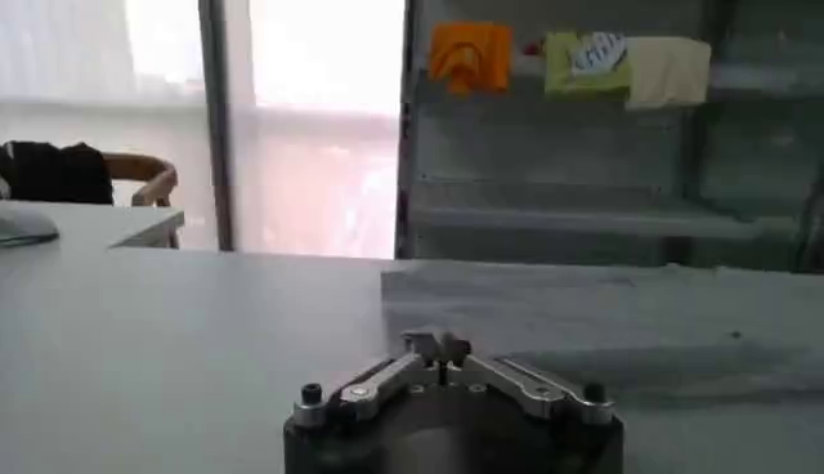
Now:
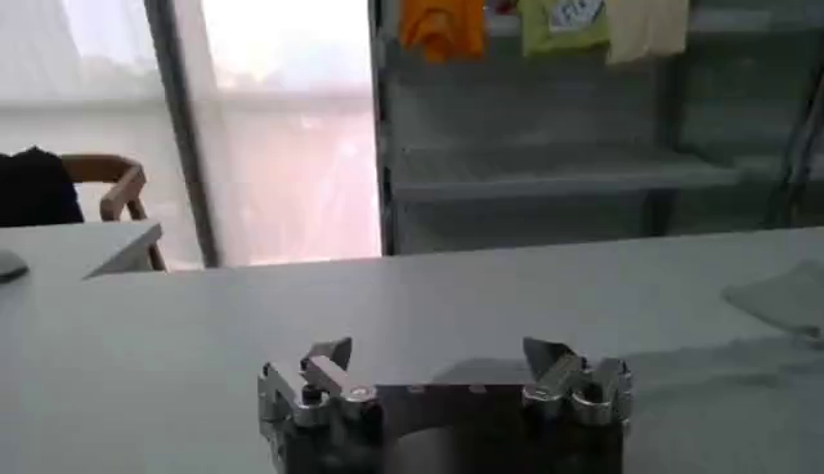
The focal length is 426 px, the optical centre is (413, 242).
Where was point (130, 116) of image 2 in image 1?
[171, 124]
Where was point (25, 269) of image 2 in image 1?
[56, 235]
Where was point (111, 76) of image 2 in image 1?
[160, 86]
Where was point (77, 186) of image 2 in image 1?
[114, 181]
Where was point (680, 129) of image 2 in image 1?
[700, 182]
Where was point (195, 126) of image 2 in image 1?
[229, 138]
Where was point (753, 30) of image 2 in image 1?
[774, 90]
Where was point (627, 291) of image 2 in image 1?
[622, 309]
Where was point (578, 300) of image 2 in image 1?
[572, 311]
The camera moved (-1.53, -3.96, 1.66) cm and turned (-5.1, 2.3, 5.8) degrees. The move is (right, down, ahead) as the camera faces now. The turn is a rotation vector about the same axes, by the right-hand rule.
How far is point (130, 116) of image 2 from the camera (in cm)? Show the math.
Match in image 1: (171, 124)
Lens distortion: small
With the camera's turn undone = (171, 124) rotated by (5.1, -2.3, -5.8) degrees = (127, 106)
Shift in y = 106 - 116 = -10 px
Pixels from centre = 106 - 242 = -136 px
Depth = (focal length * move down - pixels from centre * move ahead) / shift = (426 * (-3.96) - (-136) * 1.66) / (-10) = (-1686.96 - (-225.76)) / (-10) = -1461.2 / (-10) = 146.1 cm
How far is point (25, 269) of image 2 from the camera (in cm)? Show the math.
Match in image 1: (56, 235)
Lens distortion: small
With the camera's turn undone = (56, 235) rotated by (5.1, -2.3, -5.8) degrees = (24, 235)
Shift in y = 235 - 269 = -34 px
Pixels from centre = 235 - 242 = -7 px
Depth = (focal length * move down - pixels from centre * move ahead) / shift = (426 * (-3.96) - (-7) * 1.66) / (-34) = (-1686.96 - (-11.62)) / (-34) = -1675.34 / (-34) = 49.3 cm
